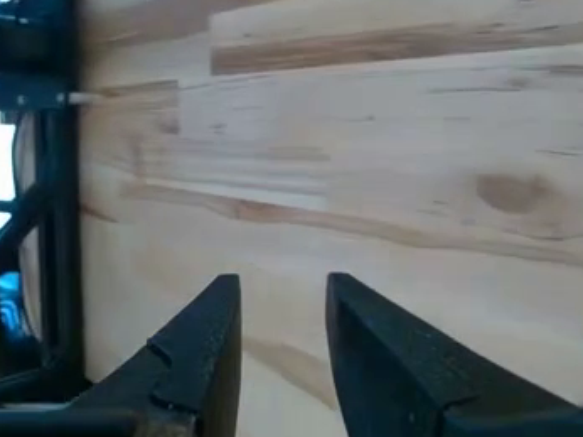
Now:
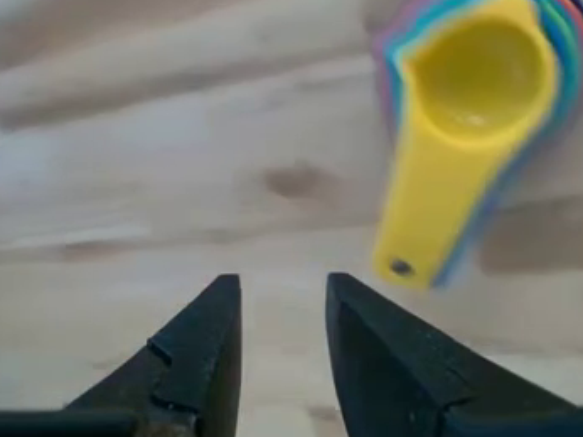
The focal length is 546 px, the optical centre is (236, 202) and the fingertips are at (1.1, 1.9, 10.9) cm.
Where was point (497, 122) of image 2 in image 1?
out of view
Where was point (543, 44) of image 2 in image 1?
out of view
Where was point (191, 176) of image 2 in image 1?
[386, 156]
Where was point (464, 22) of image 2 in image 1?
out of view
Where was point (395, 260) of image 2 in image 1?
out of view
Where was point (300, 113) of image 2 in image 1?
[550, 107]
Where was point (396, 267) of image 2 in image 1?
out of view
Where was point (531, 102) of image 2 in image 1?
out of view
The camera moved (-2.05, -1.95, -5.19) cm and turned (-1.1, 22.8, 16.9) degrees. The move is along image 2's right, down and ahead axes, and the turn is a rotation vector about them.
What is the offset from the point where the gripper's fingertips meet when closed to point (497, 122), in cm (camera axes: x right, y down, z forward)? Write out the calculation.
In image 1: out of view, so can't triangulate
Estimated depth ~ 21.8 cm
Right of the camera = (x - centre x) * depth / focal length = (497 - 236) * 21.8 / 546 = 10.4 cm
Down from the camera = (y - centre y) * depth / focal length = (122 - 202) * 21.8 / 546 = -3.2 cm
From the fingertips = (right, down, depth) - fingertips = (10.4, -3.2, 21.8) - (1.1, 1.9, 10.9) = (9.3, -5.1, 10.9) cm
Between the fingers? no
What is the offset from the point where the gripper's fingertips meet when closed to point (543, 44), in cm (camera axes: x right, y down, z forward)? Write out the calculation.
In image 1: out of view, so can't triangulate
Estimated depth ~ 20.4 cm
Right of the camera = (x - centre x) * depth / focal length = (543 - 236) * 20.4 / 546 = 11.5 cm
Down from the camera = (y - centre y) * depth / focal length = (44 - 202) * 20.4 / 546 = -5.9 cm
From the fingertips = (right, down, depth) - fingertips = (11.5, -5.9, 20.4) - (1.1, 1.9, 10.9) = (10.4, -7.8, 9.5) cm
Between the fingers? no
